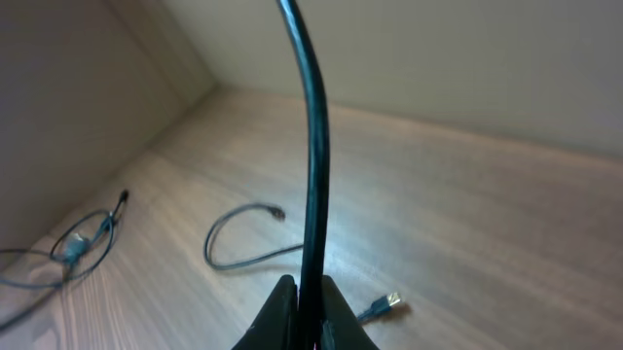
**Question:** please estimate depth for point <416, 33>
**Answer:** About 15.1in.

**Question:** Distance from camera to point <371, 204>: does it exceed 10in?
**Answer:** Yes.

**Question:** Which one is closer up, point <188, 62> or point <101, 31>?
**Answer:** Point <101, 31>.

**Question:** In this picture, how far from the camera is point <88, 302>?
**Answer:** About 20.8in.

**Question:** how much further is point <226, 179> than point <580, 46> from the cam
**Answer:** About 12.5in.

